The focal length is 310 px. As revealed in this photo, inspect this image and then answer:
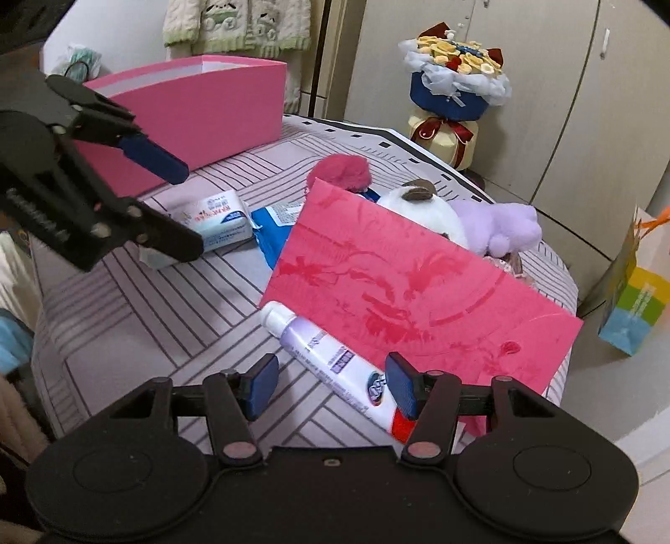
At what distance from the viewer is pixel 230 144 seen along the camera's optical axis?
0.325 m

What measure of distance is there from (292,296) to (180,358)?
0.077m

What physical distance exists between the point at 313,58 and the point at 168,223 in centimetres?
128.5

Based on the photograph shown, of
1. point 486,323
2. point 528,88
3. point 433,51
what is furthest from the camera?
point 528,88

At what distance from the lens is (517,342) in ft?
0.468

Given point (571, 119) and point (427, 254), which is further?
point (571, 119)

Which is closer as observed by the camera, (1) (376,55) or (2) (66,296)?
(2) (66,296)

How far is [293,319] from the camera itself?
0.174 m

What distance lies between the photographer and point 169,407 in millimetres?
73

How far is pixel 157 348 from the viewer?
0.162m

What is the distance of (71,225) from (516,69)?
98.7 cm

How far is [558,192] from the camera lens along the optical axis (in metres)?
0.711

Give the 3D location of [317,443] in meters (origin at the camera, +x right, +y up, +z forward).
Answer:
(-0.007, -0.077, 0.142)

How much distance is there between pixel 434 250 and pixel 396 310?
38 millimetres

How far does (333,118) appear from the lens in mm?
1214

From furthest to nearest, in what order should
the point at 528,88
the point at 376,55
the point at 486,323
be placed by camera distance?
the point at 376,55 > the point at 528,88 > the point at 486,323

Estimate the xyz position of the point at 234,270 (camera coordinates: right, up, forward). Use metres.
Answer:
(-0.069, 0.013, 0.215)

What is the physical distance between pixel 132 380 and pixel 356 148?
1.285ft

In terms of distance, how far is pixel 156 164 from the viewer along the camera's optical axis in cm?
18.2

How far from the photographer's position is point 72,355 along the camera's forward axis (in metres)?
0.142

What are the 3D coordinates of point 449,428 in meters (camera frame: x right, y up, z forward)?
(0.028, -0.032, 0.064)

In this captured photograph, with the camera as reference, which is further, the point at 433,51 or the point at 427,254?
the point at 433,51

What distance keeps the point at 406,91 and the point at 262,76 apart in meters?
0.729
